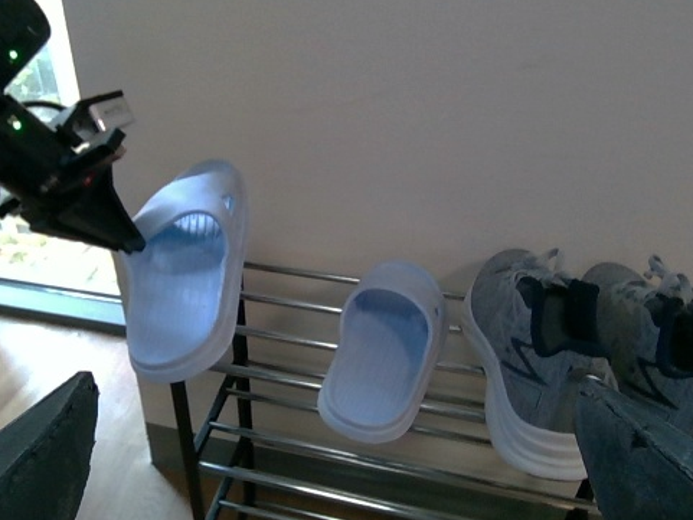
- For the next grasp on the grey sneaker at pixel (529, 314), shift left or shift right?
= right
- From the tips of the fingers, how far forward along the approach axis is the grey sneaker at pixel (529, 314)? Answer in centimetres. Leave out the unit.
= 30.3
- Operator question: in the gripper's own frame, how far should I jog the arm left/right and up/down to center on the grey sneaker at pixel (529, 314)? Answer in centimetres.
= right by 18.5, down by 19.7
